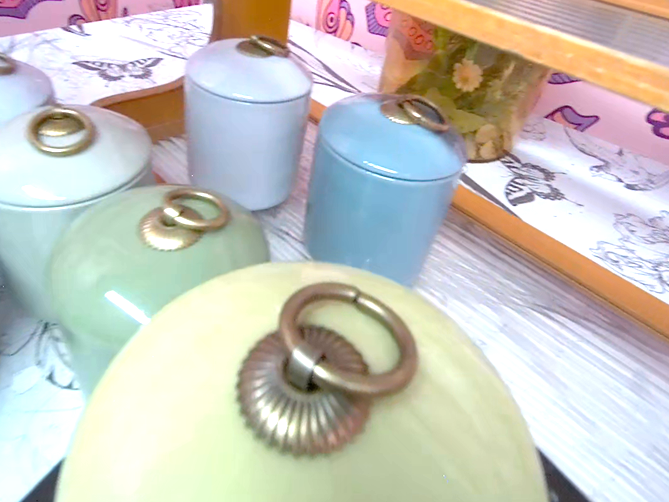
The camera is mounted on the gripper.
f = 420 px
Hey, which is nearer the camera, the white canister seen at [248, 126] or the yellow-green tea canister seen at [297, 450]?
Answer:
yellow-green tea canister
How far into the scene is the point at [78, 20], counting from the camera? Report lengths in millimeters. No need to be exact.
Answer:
551
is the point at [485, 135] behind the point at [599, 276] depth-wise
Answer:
yes
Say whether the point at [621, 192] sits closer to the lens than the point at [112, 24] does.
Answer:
yes
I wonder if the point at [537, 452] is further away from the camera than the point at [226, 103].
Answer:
no
